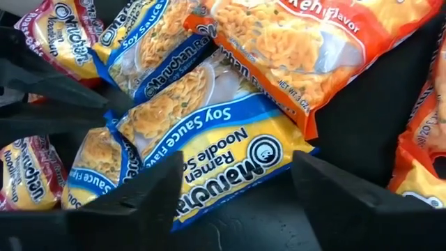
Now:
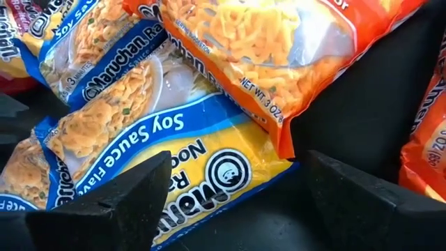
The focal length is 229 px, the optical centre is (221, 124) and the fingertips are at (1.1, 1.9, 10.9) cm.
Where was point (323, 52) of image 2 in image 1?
[339, 63]
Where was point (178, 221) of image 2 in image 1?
[225, 188]
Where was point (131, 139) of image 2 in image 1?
[188, 126]
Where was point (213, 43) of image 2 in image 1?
[258, 55]
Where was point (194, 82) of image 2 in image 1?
[240, 84]
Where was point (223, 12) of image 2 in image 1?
[266, 33]
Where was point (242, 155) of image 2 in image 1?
[276, 139]
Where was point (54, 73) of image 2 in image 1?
[121, 75]
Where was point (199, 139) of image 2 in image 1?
[243, 127]
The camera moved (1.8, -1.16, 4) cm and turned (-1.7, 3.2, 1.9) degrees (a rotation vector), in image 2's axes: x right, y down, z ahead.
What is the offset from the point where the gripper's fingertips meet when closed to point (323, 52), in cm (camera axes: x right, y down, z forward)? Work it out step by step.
Match in image 1: (339, 63)
Lens distortion: small
Corrected for the turn = (339, 63) rotated by (1.7, -3.2, -1.9) degrees = (322, 54)
Parallax in y = 54 − 52 = 2 px, too small to triangulate
Depth ≈ 9.7 cm
Right of the camera = (x − centre x) × depth / focal length = (323 − 221) × 9.7 / 229 = 4.3 cm
Down from the camera = (y − centre y) × depth / focal length = (52 − 124) × 9.7 / 229 = -3.0 cm
Offset = (right, down, depth) − fingertips = (4.3, -3.0, 9.7) − (1.1, 1.9, 10.9) = (3.2, -4.9, -1.2) cm
Is that point where the fingertips would close? no
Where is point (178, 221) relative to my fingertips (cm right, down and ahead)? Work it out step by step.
Match in image 1: (225, 188)
Lens distortion: small
Corrected for the turn = (225, 188) rotated by (1.7, -3.2, -1.9) degrees = (214, 181)
Parallax in y = 181 − 221 = -40 px
Pixels from centre = 181 − 124 = 57 px
Depth = (focal length × move down − pixels from centre × move ahead) / parallax = (229 × (-1.16) − 57 × 4) / (-40) = (-265.64 − 228) / (-40) = -493.64 / (-40) = 12.3 cm
Right of the camera = (x − centre x) × depth / focal length = (178 − 221) × 12.3 / 229 = -2.3 cm
Down from the camera = (y − centre y) × depth / focal length = (221 − 124) × 12.3 / 229 = 5.2 cm
Offset = (right, down, depth) − fingertips = (-2.3, 5.2, 12.3) − (1.1, 1.9, 10.9) = (-3.4, 3.3, 1.4) cm
Is that point where the fingertips would close? no
